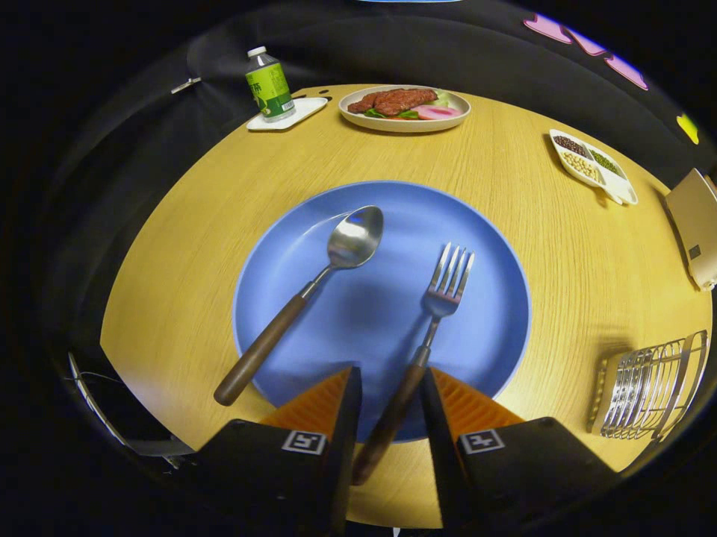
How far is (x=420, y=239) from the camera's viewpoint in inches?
7.17

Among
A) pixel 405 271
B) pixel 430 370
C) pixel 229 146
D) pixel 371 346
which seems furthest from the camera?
pixel 229 146

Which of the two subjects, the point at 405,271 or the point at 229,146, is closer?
the point at 405,271

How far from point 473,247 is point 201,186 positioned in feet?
1.238

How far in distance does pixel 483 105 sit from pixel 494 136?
0.570 ft

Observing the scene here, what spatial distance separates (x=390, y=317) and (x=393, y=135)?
0.268 metres

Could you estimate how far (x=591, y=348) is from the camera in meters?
0.120

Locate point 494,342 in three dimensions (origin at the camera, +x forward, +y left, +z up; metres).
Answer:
(0.133, -0.086, -0.055)

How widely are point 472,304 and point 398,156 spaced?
20.4cm

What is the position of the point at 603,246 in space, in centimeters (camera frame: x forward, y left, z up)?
(15.8, -25.3, 3.2)

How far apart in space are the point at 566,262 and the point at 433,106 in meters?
0.333

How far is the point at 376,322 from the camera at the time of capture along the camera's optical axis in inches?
6.26

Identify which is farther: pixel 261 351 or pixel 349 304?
pixel 349 304

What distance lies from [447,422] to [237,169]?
0.382 m

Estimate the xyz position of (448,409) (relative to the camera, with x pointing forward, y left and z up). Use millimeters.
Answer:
(84, -37, -70)

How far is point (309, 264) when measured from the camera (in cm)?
18.4

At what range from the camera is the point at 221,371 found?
163mm

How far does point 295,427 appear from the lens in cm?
7.5

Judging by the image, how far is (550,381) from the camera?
0.390 feet

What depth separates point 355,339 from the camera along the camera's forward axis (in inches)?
6.12

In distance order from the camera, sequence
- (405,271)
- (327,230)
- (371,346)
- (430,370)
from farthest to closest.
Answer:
(327,230), (405,271), (371,346), (430,370)

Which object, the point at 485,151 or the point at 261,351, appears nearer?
the point at 261,351

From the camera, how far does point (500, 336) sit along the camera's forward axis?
0.133m
